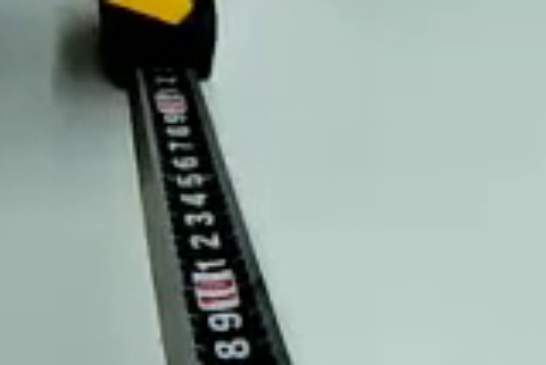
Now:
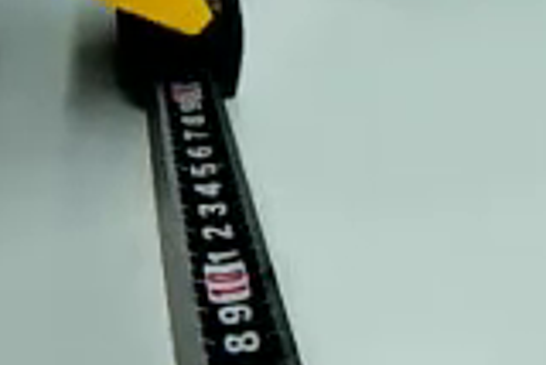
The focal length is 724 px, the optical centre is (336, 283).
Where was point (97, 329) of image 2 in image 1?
[84, 276]
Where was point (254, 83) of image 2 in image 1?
[228, 72]
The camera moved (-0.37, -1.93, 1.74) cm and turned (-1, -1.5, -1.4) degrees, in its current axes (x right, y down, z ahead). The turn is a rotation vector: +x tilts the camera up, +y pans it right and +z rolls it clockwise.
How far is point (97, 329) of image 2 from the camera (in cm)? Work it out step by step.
In image 1: (84, 276)
Lens distortion: too large to triangulate
Depth by eye ≈ 18.5 cm
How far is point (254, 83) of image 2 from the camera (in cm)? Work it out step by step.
In image 1: (228, 72)
Lens distortion: too large to triangulate
Depth by eye ≈ 27.8 cm
